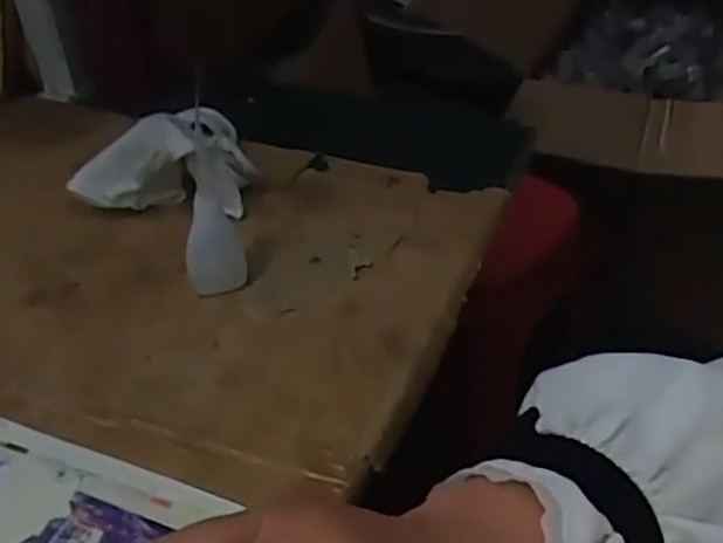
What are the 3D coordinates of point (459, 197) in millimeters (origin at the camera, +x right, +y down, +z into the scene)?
(69, -52, 531)

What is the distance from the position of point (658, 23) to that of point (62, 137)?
138.5 cm

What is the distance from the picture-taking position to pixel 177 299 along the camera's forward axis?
0.454 metres

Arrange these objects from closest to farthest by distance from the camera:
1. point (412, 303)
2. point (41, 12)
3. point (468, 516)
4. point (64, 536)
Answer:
point (468, 516), point (64, 536), point (412, 303), point (41, 12)

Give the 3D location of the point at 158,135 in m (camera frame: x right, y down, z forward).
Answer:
(-0.134, -0.090, 0.499)

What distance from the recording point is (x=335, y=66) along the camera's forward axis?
1176 millimetres

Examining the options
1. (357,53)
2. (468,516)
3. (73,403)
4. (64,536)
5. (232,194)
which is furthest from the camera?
(357,53)

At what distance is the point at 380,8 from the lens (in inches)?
48.08

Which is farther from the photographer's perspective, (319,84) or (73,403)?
(319,84)

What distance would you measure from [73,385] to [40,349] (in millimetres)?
38

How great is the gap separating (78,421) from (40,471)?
32mm

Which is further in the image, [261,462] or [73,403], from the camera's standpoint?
[73,403]

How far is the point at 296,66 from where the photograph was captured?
1.150 m

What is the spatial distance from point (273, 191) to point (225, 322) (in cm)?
14.2

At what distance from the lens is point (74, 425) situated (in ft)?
1.252

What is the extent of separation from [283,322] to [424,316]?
82 mm

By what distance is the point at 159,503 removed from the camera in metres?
0.342

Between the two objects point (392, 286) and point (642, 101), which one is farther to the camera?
point (642, 101)

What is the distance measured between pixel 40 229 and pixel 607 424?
1.282ft

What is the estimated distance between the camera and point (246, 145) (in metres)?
0.590

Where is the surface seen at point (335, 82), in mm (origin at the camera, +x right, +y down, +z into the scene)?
(-42, -303, 1207)

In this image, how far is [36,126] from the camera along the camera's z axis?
0.641 meters

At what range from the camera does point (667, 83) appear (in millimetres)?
1387
